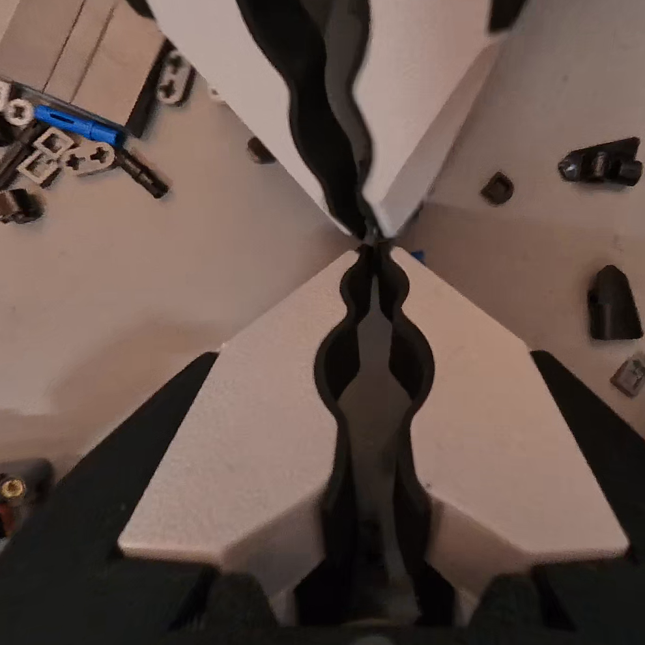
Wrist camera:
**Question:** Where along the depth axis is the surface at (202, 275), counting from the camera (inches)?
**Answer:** 6.4 inches

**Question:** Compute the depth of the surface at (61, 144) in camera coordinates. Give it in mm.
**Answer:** 161 millimetres

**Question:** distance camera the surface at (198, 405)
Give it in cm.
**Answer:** 8.7 centimetres

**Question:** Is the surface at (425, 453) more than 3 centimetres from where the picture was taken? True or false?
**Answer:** true

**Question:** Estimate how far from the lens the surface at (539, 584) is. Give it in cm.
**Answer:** 5.9 centimetres

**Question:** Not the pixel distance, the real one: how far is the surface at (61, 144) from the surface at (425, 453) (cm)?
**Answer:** 14.4 centimetres

